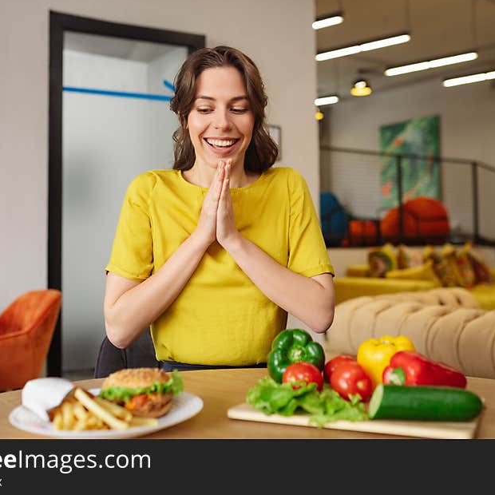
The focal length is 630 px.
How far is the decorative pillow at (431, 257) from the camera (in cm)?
815.6
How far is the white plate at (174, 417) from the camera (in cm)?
102.5
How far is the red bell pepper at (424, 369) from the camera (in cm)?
112.3
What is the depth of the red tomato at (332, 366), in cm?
125.9
